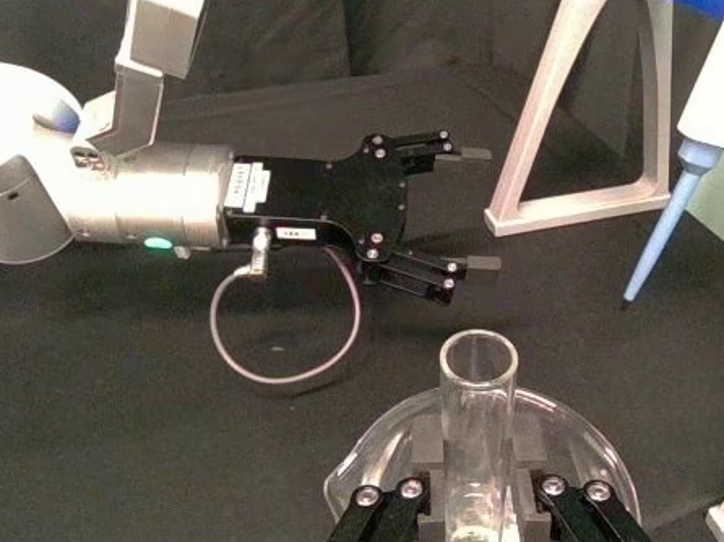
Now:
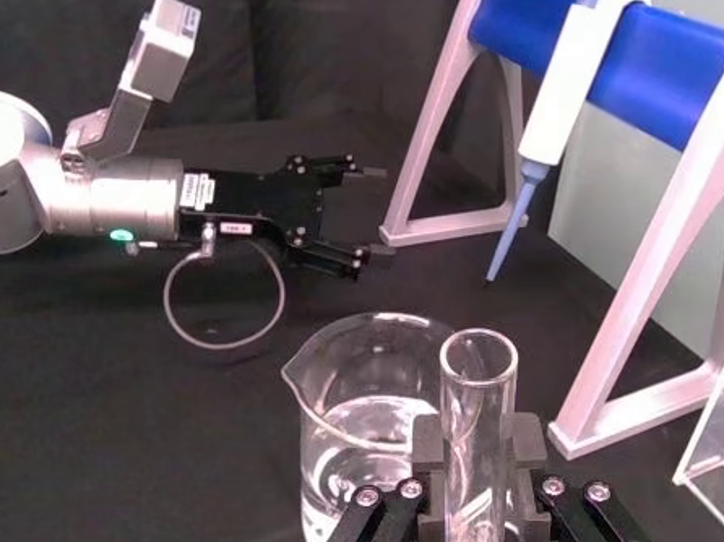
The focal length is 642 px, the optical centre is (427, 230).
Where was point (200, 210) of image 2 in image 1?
[250, 211]
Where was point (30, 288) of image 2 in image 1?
[84, 286]
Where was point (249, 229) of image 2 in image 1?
[312, 235]
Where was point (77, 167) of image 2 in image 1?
[93, 163]
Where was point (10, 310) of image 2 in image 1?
[60, 314]
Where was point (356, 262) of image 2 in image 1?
[448, 280]
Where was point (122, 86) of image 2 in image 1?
[121, 61]
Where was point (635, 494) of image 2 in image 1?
out of view
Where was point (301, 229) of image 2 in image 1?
[376, 236]
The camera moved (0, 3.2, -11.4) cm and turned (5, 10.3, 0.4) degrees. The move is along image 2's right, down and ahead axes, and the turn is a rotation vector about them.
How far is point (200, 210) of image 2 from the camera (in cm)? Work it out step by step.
Match in image 1: (250, 211)
Lens distortion: small
Corrected for the turn = (250, 211) rotated by (-5, -10.3, -0.4) degrees = (117, 270)
Parallax in x = 117 - 200 = -83 px
Pixels from centre = 117 - 427 = -310 px
Depth = (focal length × move right - pixels from centre × move ahead) / parallax = (642 × 0 - (-310) × (-11.4)) / (-83) = (0 - 3534) / (-83) = -3534 / (-83) = 42.6 cm
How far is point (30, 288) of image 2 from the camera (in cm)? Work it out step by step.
Match in image 1: (84, 286)
Lens distortion: small
Corrected for the turn = (84, 286) rotated by (-5, -10.3, -0.4) degrees = (-87, 357)
Parallax in x = -87 - 30 = -117 px
Pixels from centre = -87 - 427 = -514 px
Depth = (focal length × move right - pixels from centre × move ahead) / parallax = (642 × 0 - (-514) × (-11.4)) / (-117) = (0 - 5859.6) / (-117) = -5859.6 / (-117) = 50.1 cm
